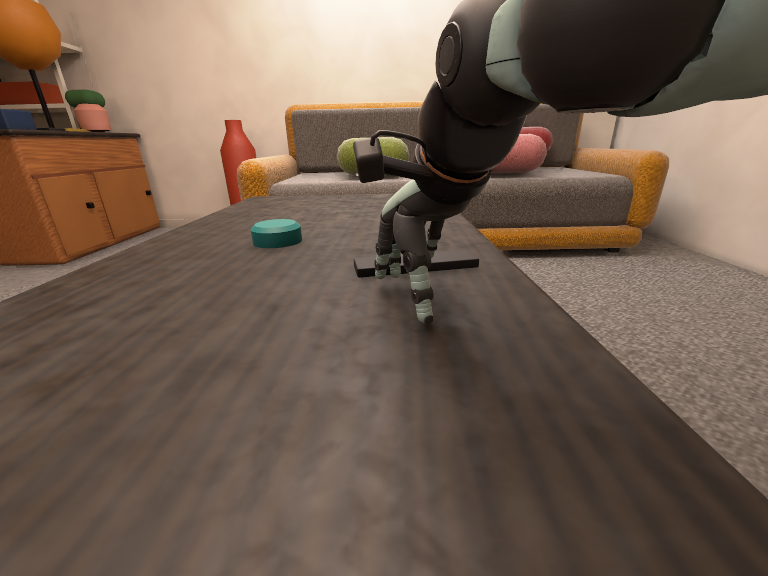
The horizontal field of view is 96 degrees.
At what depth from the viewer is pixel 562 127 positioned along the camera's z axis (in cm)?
251.9

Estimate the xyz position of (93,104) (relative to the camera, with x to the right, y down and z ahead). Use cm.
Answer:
(-210.3, -132.8, 250.9)

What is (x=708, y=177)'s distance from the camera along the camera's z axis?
6.816 feet

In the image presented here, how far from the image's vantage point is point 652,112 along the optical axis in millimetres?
153

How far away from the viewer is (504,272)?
491mm

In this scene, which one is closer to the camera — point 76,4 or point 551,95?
point 551,95

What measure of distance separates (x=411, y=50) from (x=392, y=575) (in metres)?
3.165

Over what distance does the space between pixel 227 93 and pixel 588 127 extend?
9.639 feet

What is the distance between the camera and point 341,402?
25.2 centimetres

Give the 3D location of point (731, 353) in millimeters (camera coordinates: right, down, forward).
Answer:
(1158, 218, 1155)

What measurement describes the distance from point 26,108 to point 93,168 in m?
0.767

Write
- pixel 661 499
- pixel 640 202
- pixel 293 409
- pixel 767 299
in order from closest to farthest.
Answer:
pixel 661 499
pixel 293 409
pixel 767 299
pixel 640 202

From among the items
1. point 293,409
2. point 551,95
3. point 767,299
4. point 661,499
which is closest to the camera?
point 551,95

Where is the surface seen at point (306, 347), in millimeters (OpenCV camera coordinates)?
(-72, 55, 321)

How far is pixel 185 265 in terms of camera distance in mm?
549

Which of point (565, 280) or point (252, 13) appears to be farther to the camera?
point (252, 13)

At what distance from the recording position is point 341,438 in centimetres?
22.1

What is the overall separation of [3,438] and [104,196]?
2.949 metres

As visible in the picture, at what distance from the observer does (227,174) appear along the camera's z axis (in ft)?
8.858

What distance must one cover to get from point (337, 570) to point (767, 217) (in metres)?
2.588

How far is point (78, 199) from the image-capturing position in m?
2.268

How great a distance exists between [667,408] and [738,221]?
2.459 m

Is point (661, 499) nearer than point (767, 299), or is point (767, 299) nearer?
point (661, 499)
